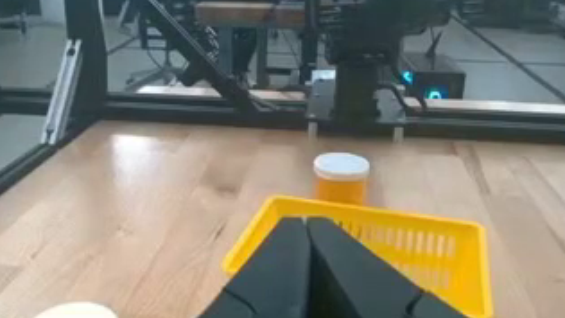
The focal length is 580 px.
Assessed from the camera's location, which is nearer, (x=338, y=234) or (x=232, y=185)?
(x=338, y=234)

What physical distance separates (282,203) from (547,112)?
1.767ft

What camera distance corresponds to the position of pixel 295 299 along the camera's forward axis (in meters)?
0.07

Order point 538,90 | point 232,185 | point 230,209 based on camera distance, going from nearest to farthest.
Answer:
1. point 230,209
2. point 232,185
3. point 538,90

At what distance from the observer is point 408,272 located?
415mm

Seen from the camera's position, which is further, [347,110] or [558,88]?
[558,88]

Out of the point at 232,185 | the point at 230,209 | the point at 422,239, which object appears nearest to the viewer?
the point at 422,239

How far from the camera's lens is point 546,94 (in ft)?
11.08

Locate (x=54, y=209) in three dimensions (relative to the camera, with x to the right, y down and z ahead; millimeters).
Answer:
(-213, 47, 533)

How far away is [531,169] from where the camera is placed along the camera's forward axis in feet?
2.19

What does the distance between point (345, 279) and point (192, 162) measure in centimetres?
58.5

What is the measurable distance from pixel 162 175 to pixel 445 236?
325 mm

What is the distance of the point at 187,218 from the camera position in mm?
526

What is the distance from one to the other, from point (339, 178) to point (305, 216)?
0.192ft

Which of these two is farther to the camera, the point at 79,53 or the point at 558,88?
the point at 558,88

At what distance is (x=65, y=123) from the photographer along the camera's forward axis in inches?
28.20

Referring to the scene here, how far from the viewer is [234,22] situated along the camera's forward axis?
73.26 inches

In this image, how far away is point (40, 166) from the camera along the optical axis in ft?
2.08

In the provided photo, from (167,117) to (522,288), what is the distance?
0.50 m

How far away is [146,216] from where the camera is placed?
0.53 metres

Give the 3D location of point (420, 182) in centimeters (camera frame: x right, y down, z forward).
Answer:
(14.3, 2.4, 62.2)

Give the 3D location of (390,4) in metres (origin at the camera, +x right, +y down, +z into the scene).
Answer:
(0.101, -0.146, 0.561)

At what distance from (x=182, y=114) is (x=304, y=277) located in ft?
2.35
